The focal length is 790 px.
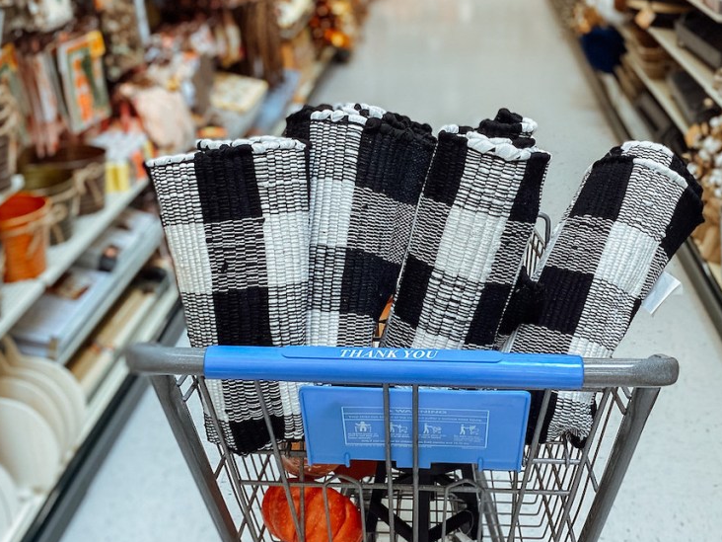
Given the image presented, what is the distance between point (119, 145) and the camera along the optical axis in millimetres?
3002

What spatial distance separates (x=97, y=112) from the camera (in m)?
2.82

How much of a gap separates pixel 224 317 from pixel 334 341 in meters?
0.16

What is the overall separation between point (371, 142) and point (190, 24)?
309 cm

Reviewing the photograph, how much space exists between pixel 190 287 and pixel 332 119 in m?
0.28

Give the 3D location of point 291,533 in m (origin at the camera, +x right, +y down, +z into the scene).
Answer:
(-0.10, 0.39, 1.19)

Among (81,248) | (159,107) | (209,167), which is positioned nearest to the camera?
(209,167)

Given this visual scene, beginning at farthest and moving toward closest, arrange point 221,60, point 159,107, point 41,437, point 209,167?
point 221,60 > point 159,107 > point 41,437 > point 209,167

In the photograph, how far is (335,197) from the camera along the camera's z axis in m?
1.05

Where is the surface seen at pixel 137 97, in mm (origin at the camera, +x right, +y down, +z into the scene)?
(-851, -663, 3095)

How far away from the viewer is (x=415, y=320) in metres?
1.08

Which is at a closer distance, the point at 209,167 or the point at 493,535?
the point at 209,167

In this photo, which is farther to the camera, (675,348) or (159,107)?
(159,107)

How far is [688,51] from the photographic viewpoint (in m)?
3.81

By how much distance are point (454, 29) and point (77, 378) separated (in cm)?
624

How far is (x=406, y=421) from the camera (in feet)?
3.22

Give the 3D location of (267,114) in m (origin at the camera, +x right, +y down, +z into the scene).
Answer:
(-0.52, -0.89, 4.53)

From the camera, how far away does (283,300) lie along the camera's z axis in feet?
3.42

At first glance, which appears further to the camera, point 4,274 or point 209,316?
point 4,274

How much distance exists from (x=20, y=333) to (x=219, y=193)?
64.2 inches

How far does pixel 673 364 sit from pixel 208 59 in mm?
3253

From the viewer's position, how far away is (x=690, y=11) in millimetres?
4070

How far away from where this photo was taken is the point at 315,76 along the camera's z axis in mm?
6021
